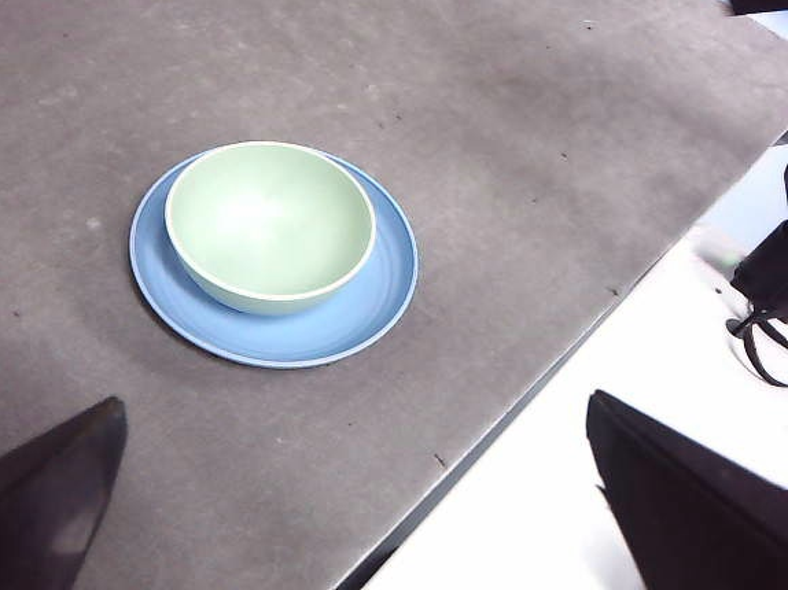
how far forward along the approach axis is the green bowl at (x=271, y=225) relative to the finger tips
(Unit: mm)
about 338 mm

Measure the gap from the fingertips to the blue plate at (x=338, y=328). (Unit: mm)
about 301 mm

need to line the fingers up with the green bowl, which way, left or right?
left

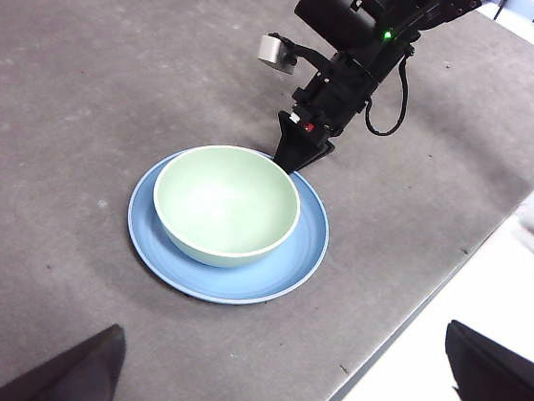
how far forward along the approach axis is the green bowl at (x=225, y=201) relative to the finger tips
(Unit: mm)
about 339 mm

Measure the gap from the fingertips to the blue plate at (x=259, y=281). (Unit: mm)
about 296 mm

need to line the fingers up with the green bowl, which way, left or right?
left

